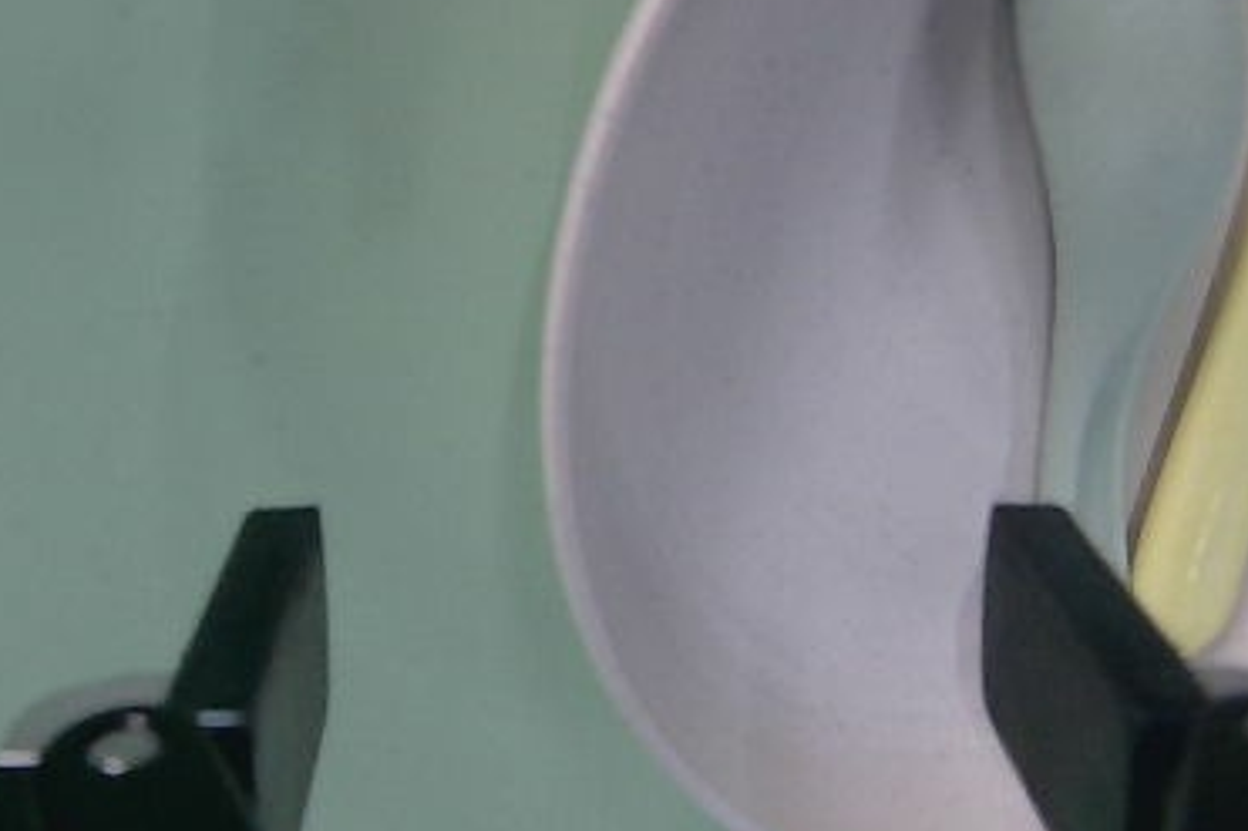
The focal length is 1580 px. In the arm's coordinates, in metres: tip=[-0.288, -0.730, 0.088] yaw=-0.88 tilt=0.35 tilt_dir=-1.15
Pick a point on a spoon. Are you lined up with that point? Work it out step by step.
Spoon: pixel (1131, 11)
Spot straight below the gripper: (490, 376)
Error right in the picture ≈ 0.089 m
Error up in the picture ≈ 0.046 m
Picture right, in the arm's axes = (cos(yaw), sin(yaw)) = (cos(-0.88), sin(-0.88)) = (0.637, -0.771)
Picture up, in the arm's axes = (-sin(yaw), cos(yaw)) = (0.771, 0.637)
Move = error right × picture right + error up × picture up = 0.089 × (0.637, -0.771) + 0.046 × (0.771, 0.637) = (0.092, -0.039) m
Target = tip + move = (-0.288, -0.730) + (0.092, -0.039) = (-0.196, -0.769) m
Distance to move = √(0.092² + (-0.039)²) = 0.100 m
Lined up (within 0.02 m)? 0.100 ≥ 0.02, so no
